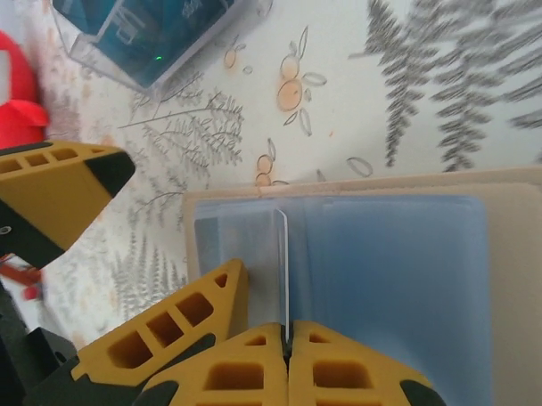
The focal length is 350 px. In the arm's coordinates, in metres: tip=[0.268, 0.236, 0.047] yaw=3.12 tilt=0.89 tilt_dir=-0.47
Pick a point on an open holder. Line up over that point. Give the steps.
Open holder: pixel (401, 285)
Going straight down, the gripper lands at: (350, 313)
Gap right in the picture: about 0.017 m
Gap up in the picture: about 0.013 m
Picture right, in the arm's axes = (cos(yaw), sin(yaw)) = (cos(3.12), sin(3.12)) = (-1.000, 0.022)
Picture up, in the arm's axes = (-sin(yaw), cos(yaw)) = (-0.022, -1.000)
Move = gap right * picture right + gap up * picture up = 0.017 * (-1.000, 0.022) + 0.013 * (-0.022, -1.000) = (-0.017, -0.013) m
New position = tip + move = (0.268, 0.236) + (-0.017, -0.013) = (0.251, 0.223) m
Distance to move = sqrt((-0.017)^2 + (-0.013)^2) = 0.021 m
Lined up to begin with (within 0.02 m)? 0.021 >= 0.02, so no
